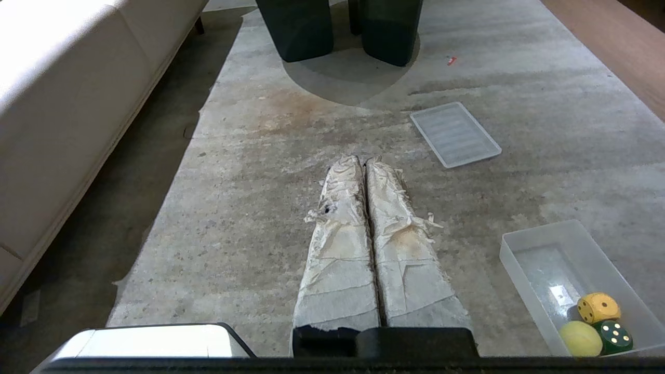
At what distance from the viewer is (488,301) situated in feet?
2.383

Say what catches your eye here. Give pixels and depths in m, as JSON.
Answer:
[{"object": "yellow die", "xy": [599, 308], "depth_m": 0.640}]

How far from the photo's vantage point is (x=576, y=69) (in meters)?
1.229

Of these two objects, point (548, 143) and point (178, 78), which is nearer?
point (548, 143)

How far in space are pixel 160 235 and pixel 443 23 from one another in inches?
59.87

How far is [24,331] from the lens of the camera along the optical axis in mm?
815

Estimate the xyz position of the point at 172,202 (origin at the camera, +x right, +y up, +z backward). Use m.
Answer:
(-0.500, -0.046, -1.033)

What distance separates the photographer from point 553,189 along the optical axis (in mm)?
895

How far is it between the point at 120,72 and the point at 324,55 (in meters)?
0.818

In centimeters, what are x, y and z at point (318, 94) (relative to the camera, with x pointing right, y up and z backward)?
(-5.6, 36.7, -131.2)

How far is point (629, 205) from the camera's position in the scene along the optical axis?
83.6 cm

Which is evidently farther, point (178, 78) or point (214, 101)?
point (178, 78)

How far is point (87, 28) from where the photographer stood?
36.75 inches

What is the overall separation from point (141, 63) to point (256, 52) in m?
0.593

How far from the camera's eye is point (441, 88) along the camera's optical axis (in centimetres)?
124.7

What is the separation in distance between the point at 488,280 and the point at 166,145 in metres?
1.135

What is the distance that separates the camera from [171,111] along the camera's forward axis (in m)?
1.361

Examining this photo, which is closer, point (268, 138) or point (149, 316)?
point (149, 316)
